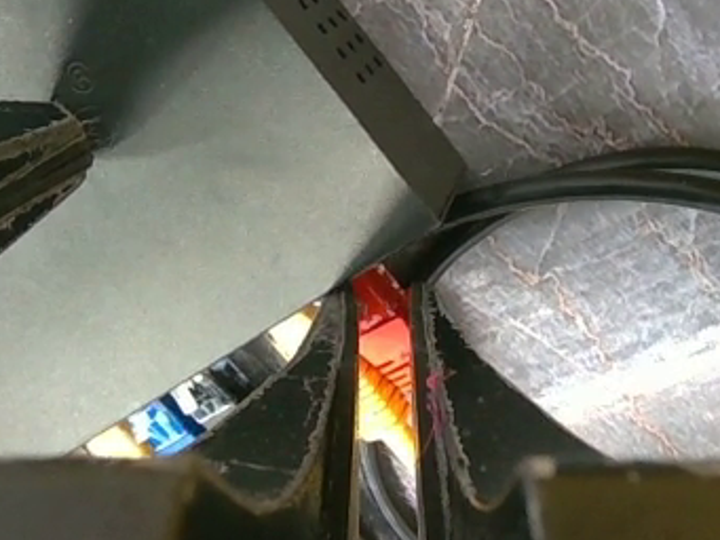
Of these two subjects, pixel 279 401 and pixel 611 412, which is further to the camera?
pixel 611 412

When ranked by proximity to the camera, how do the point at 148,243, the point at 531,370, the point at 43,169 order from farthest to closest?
the point at 531,370, the point at 148,243, the point at 43,169

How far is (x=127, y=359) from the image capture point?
166 mm

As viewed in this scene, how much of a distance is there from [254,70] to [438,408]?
0.206 feet

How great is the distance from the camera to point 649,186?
138 millimetres

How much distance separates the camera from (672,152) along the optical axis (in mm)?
136

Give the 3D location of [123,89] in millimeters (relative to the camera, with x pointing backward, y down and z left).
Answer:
(-135, -30, 39)

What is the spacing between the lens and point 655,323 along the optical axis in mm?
156

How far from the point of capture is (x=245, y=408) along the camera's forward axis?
3.64 inches

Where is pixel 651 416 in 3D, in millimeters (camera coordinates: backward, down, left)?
(-167, 29, -59)

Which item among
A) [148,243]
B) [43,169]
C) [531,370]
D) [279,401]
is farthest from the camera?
[531,370]

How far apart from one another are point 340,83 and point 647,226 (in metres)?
0.062

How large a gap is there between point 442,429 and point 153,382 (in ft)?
0.313

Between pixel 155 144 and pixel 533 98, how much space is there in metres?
0.065

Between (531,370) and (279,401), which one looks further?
(531,370)

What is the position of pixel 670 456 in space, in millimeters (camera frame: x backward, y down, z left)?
(-177, 39, -66)

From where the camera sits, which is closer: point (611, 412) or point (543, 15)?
point (543, 15)

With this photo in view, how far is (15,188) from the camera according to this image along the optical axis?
120 mm

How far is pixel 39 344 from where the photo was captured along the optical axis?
6.76 inches

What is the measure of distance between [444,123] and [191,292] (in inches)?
2.18

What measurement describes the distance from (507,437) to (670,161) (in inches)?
2.97

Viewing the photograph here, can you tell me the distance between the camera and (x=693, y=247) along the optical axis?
0.146 m

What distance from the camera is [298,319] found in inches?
6.28
